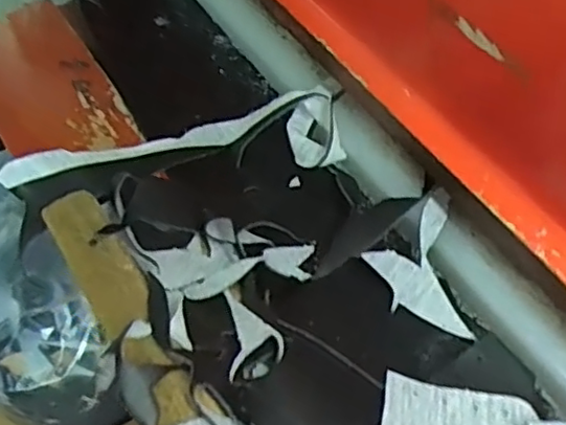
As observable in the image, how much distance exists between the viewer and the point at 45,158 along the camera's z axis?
54.2 cm

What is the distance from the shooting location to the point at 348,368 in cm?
45.5

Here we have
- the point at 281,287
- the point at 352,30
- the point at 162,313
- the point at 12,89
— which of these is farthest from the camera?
the point at 12,89

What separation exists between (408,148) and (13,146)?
14.70 inches

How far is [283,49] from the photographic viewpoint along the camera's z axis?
64.1 centimetres

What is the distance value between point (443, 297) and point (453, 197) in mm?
74

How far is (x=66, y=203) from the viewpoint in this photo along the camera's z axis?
19.30 inches

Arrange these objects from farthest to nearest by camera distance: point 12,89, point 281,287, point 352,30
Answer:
point 12,89, point 352,30, point 281,287

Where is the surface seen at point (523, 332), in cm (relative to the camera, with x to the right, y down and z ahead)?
(16.8, 8.4, 48.2)

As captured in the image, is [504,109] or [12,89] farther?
[12,89]

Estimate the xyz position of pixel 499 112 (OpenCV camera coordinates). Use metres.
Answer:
(0.162, -0.075, 0.513)

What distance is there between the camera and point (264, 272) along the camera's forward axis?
488mm

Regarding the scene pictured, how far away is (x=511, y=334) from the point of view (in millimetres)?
488

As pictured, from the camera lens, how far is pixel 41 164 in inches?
21.42

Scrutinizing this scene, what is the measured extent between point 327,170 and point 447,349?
17.8cm

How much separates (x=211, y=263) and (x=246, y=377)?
9.5 centimetres

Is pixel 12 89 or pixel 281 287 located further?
pixel 12 89

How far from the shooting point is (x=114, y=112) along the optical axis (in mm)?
607

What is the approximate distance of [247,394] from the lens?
0.43m

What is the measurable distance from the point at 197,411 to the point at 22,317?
0.77 m

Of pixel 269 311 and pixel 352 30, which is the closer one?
pixel 269 311

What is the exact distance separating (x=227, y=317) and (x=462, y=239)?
0.18 meters

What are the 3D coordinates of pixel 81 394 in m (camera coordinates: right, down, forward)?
(-0.355, 0.319, 1.200)
